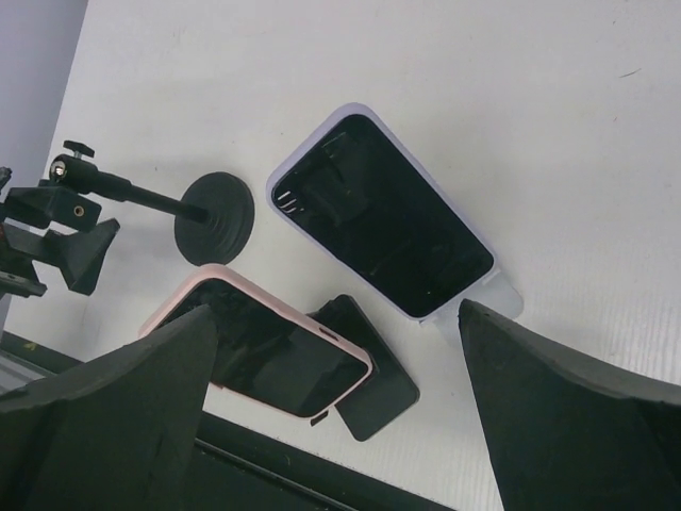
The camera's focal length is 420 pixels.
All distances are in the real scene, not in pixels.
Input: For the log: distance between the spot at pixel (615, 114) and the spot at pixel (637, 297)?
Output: Roughly 13.6cm
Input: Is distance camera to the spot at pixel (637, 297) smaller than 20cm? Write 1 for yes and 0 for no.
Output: 0
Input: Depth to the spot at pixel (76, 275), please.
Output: Roughly 38.1cm
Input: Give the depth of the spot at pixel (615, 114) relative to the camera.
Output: Roughly 30.6cm
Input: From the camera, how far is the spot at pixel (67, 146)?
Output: Roughly 33.4cm
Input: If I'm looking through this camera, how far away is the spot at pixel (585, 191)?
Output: Roughly 30.6cm
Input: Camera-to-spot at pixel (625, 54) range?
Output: Roughly 30.9cm
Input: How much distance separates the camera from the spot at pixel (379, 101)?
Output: Roughly 40.3cm
